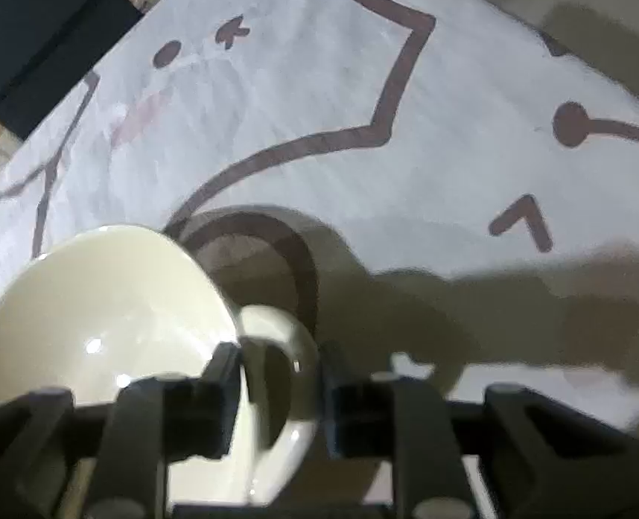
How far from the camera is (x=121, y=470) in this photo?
2.61 inches

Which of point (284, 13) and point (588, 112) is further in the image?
point (284, 13)

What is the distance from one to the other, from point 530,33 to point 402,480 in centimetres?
23.3

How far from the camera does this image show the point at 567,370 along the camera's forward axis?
7.07 inches

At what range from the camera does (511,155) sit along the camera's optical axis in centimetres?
22.0

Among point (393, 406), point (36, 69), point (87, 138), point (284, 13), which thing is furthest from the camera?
point (36, 69)

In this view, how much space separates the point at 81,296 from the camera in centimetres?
20.6

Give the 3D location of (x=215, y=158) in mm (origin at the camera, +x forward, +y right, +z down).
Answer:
(304, -58, -56)

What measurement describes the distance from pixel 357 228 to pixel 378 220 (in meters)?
0.010

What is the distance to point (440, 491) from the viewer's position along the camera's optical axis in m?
0.064

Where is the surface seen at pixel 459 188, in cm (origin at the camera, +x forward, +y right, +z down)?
(22.6, 5.9, -2.9)

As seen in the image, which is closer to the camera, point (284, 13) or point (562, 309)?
point (562, 309)

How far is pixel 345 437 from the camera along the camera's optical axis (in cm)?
9.8

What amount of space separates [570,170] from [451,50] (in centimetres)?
9.0

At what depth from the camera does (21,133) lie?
3.314 ft

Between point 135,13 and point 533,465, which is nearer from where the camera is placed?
point 533,465

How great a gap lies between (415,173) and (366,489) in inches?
5.25

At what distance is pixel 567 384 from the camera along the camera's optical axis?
7.01 inches

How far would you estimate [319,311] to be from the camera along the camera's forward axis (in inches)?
9.30

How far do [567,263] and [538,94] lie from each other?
0.258 ft

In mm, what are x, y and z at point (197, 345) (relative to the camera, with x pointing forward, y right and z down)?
(186, -41, 30)

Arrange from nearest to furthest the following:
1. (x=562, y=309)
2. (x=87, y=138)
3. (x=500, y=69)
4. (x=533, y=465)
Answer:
(x=533, y=465) → (x=562, y=309) → (x=500, y=69) → (x=87, y=138)

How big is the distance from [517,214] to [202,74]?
0.743 ft
